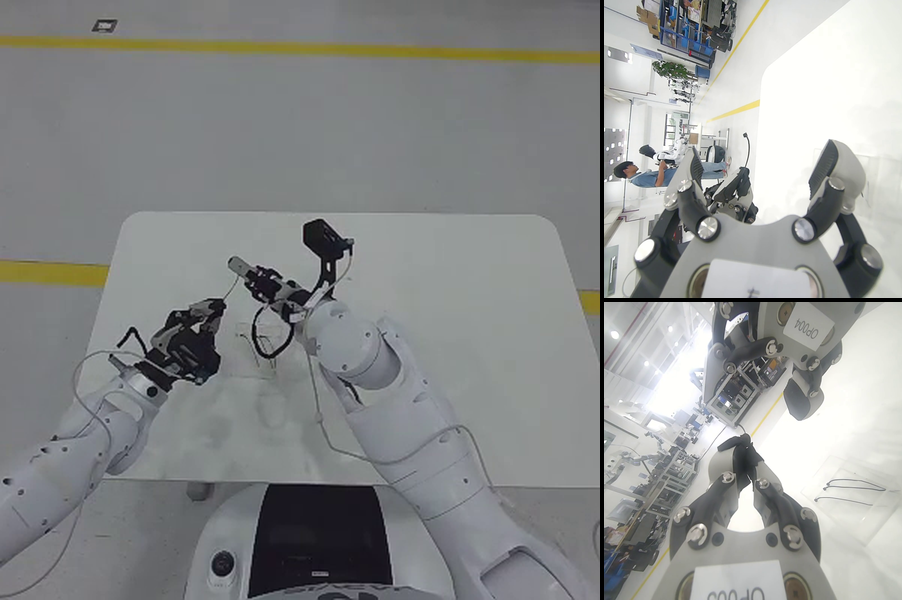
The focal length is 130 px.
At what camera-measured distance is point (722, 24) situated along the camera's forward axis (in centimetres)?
297.1

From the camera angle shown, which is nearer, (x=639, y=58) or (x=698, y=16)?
(x=698, y=16)

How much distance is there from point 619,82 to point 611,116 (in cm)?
138.2

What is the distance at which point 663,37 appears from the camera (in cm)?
382.5

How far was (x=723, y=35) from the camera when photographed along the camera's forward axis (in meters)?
2.885

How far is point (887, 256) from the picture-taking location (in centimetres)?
18.9

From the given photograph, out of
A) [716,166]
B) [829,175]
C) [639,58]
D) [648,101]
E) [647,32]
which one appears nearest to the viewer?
[829,175]

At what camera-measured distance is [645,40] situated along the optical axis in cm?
389.7

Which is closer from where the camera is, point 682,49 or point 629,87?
point 682,49

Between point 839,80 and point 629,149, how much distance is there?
725.2 centimetres

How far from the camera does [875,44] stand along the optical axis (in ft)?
0.633

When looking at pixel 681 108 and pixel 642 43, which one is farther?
pixel 681 108

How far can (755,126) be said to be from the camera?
1.856 meters

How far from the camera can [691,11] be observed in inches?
101.38

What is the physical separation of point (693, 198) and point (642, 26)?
20.881 ft

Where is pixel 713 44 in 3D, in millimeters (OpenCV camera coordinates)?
(-1037, -2738, 3117)

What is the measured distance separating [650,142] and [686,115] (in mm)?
1828

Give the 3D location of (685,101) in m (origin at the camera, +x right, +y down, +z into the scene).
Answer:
(-3.126, -2.206, 5.744)

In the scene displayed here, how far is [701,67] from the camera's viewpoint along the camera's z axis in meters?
4.685

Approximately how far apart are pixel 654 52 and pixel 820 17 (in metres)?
5.472

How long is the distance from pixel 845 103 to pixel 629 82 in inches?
286.98

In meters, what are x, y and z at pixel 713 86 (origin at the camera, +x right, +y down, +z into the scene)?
(-1.394, -2.208, 4.304)

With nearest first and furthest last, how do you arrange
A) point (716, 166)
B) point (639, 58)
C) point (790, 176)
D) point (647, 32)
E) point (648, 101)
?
point (790, 176) < point (716, 166) < point (647, 32) < point (639, 58) < point (648, 101)
